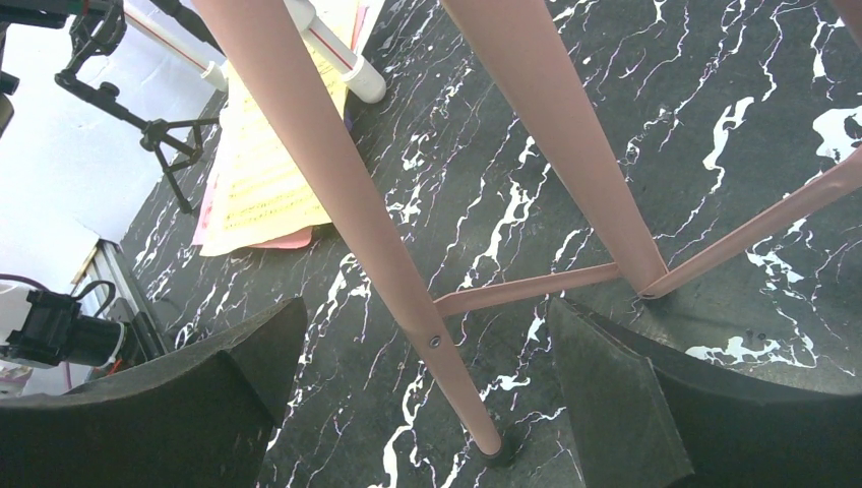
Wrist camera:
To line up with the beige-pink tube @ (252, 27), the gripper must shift left.
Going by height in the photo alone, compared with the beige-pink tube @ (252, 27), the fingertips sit lower.
